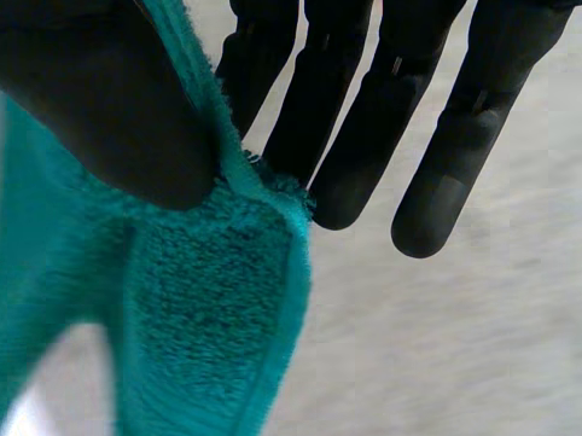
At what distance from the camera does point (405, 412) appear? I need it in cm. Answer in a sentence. The range from the camera to point (405, 412) is 54.1 cm.
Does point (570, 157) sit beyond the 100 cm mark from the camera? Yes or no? No.
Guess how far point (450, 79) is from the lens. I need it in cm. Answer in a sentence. The range from the camera to point (450, 79) is 60.3 cm.
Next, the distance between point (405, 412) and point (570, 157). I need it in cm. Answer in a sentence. A straight line from point (405, 412) to point (570, 157) would be 36.4 cm long.
